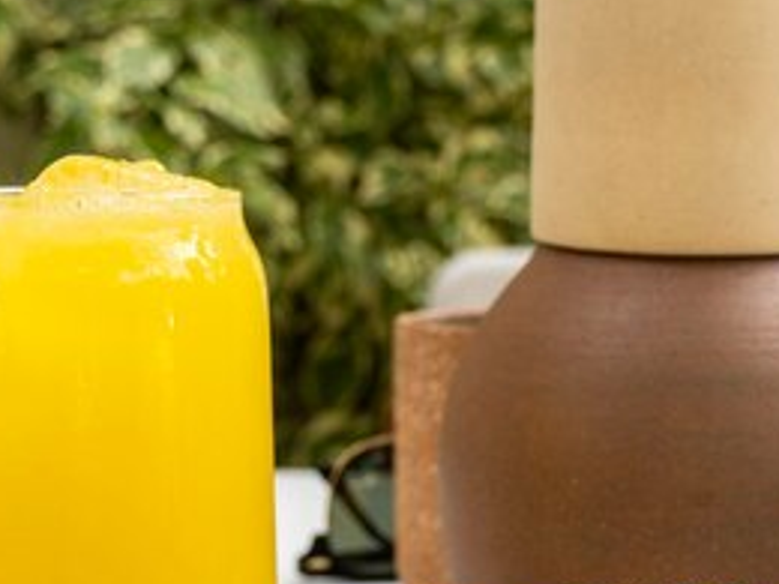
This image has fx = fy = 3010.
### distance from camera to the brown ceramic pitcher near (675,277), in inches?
28

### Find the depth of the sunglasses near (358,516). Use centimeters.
90

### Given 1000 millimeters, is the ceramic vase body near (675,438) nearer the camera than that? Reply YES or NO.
YES.

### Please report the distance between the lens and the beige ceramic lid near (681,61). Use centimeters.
70

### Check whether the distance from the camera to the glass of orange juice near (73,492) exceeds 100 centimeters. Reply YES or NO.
NO.

